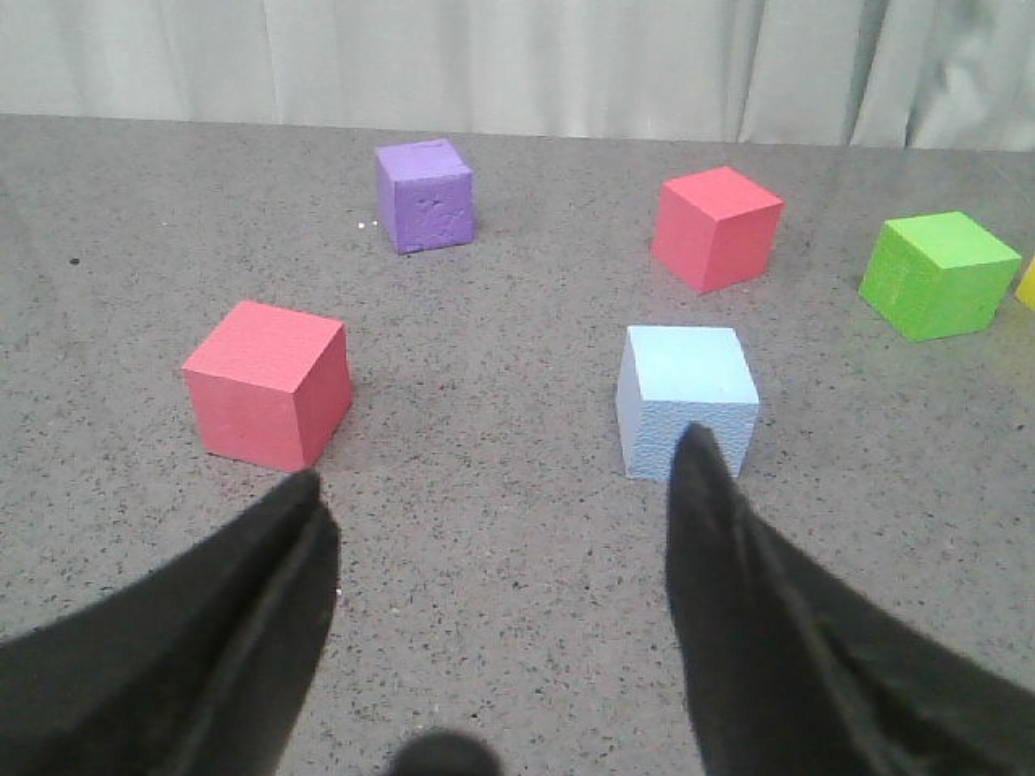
Q: Does the red cube @ x=717, y=217 fit in 50 millimetres of space side to side? Yes or no?
A: No
Q: Work out how far the red cube @ x=717, y=217 is from the resting block @ x=940, y=274.
A: 141 millimetres
